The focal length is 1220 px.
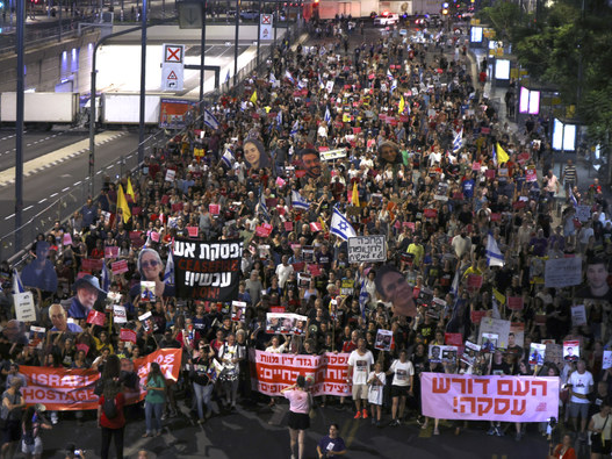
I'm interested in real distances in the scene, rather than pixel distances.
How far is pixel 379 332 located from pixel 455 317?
2242mm

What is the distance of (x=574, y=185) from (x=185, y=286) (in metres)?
17.4

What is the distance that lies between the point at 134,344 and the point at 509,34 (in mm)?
42354

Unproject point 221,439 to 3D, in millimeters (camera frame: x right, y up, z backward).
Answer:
(-1488, -3690, -21381)

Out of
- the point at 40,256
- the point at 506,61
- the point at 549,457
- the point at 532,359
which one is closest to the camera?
the point at 549,457

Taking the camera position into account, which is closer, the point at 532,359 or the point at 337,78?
the point at 532,359

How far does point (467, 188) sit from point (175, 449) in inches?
625

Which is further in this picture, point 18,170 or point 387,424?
point 18,170

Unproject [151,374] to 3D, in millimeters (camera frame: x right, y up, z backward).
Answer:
(-2713, -2551, -21423)

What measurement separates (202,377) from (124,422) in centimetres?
292

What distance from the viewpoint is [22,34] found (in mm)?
31005

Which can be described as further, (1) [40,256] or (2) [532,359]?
(1) [40,256]

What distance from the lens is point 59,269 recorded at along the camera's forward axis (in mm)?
27516

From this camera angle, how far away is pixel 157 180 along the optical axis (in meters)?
37.4

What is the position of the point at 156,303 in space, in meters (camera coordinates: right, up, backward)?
(-2.99, -1.48, -24.35)

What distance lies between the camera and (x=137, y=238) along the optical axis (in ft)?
96.3

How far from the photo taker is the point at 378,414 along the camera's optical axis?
22.2 m

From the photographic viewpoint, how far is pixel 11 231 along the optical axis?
41.3m

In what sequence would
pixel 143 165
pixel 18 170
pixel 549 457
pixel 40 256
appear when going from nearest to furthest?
pixel 549 457 < pixel 40 256 < pixel 18 170 < pixel 143 165

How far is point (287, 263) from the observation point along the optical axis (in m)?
27.1

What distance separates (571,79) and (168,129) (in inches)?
1050

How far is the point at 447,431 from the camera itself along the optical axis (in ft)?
71.8

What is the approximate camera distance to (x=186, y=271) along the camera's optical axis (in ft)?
76.4
